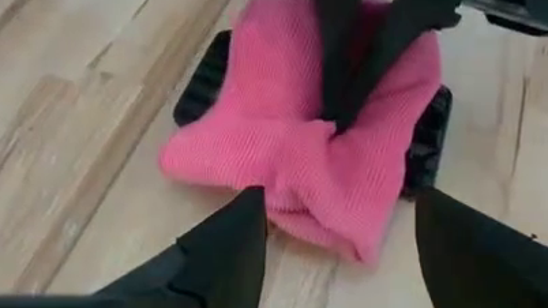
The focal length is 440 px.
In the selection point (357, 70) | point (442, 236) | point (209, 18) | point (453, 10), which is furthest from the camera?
point (209, 18)

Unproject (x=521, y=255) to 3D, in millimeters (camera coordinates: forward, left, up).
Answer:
(68, -39, -16)

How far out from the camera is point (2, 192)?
0.260 meters

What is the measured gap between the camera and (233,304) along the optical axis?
0.248 feet

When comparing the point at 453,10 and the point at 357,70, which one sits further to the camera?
the point at 357,70

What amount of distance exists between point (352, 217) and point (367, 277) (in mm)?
36

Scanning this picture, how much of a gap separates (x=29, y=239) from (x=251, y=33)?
0.162m

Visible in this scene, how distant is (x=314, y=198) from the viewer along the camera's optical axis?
0.205 meters

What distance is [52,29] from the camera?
1.036 feet

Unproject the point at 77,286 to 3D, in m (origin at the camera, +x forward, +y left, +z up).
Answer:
(0.233, 0.099, -0.067)

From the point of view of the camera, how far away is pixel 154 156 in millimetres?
263

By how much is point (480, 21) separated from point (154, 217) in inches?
9.51

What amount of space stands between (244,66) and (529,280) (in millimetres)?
193

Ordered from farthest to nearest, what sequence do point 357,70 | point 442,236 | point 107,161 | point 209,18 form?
point 209,18
point 107,161
point 357,70
point 442,236

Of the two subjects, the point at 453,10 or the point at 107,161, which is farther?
the point at 107,161

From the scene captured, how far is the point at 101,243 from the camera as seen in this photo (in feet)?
0.793

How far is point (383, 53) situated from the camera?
8.16 inches

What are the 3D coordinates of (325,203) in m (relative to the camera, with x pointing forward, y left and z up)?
(0.205, -0.024, -0.023)

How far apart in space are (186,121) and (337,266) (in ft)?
0.389

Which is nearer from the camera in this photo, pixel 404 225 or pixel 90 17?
pixel 404 225

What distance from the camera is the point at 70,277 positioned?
0.235m

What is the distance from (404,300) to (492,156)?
0.096 metres

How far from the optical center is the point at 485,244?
0.236 feet
